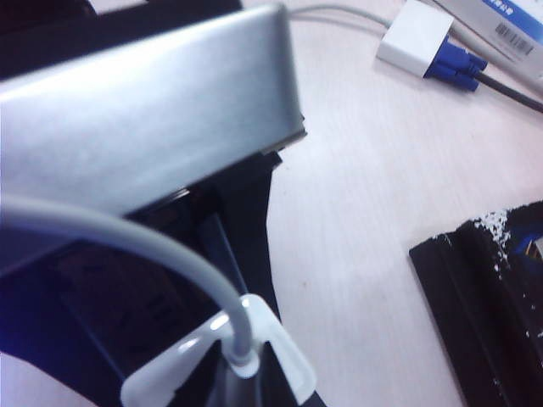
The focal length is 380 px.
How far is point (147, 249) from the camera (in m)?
0.073
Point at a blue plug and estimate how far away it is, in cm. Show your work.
Location: (451, 65)
Edges: (436, 56), (473, 77)
Span in the image = √((473 - 436)² + (77 - 56)²) = 43 px
Real span ≈ 2.8 cm
Depth = focal length × real span / span in the image = 380 × 2.8 / 43 = 24.7 cm
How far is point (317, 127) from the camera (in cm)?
24.5
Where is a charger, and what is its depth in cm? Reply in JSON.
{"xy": [170, 372], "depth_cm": 9.5}
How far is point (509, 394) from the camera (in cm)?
17.1
